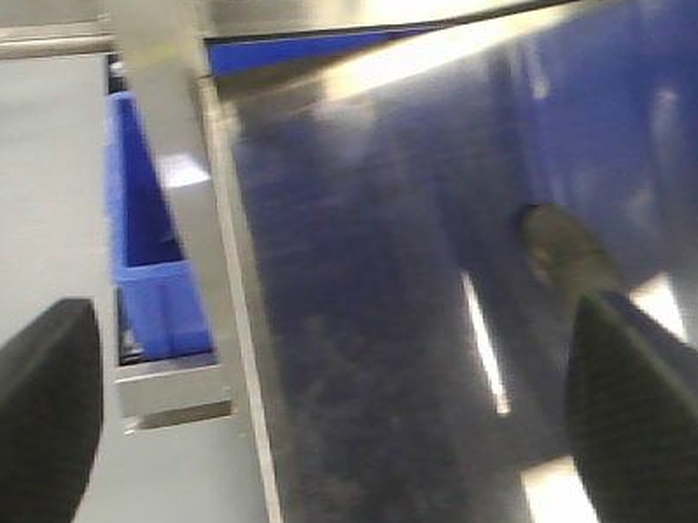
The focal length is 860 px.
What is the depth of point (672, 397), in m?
0.090
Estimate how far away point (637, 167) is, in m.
0.571
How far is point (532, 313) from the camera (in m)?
0.487
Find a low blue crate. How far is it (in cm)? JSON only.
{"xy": [153, 271], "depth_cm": 98.3}
